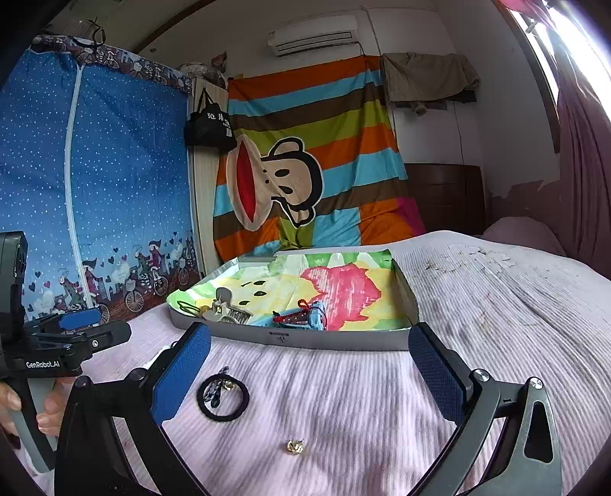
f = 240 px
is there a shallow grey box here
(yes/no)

yes

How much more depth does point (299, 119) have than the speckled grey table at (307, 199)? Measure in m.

I can't spot any speckled grey table.

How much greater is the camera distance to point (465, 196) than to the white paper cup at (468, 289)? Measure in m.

I can't spot any white paper cup.

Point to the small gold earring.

(295, 446)

